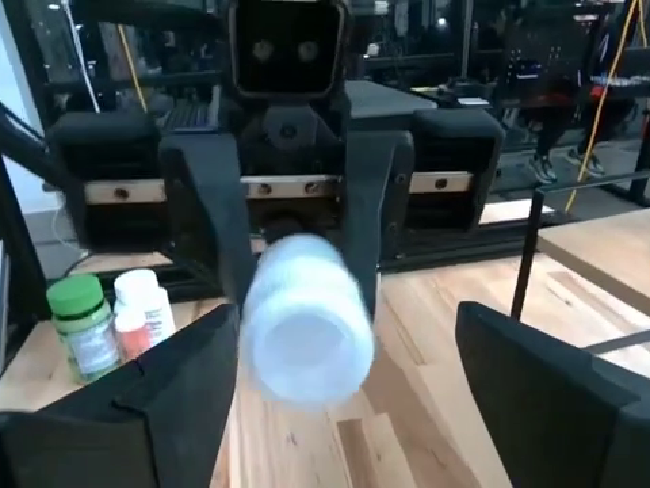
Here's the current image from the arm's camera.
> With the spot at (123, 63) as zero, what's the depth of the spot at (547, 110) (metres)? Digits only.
-0.96
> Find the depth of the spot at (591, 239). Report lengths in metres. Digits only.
0.32
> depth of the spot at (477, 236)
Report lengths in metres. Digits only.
0.62
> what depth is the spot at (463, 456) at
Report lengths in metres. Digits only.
0.32
